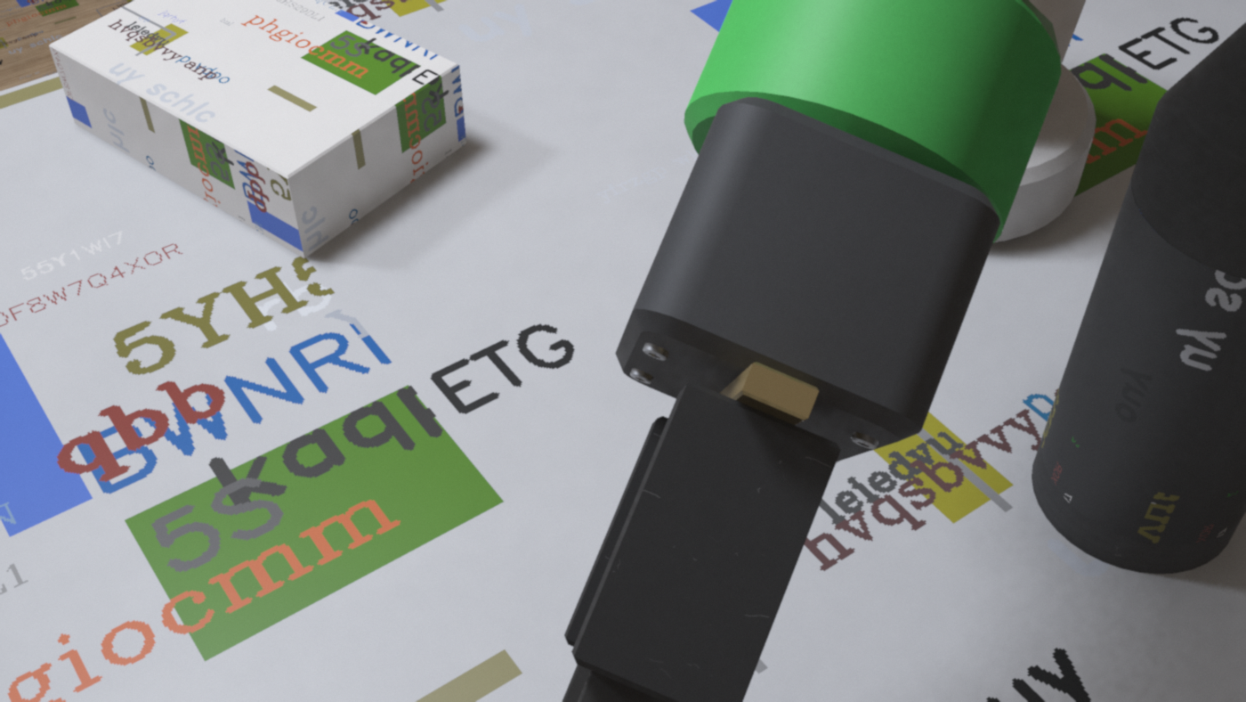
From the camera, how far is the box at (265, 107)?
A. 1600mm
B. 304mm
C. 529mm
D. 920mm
C

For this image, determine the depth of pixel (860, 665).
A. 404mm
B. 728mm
A

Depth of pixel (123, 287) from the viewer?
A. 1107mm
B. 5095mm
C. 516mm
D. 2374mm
C

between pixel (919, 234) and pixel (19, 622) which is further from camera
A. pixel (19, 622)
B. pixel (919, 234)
A

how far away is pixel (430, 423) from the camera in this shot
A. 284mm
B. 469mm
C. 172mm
B

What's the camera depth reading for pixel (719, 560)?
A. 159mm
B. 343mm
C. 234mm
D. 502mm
C

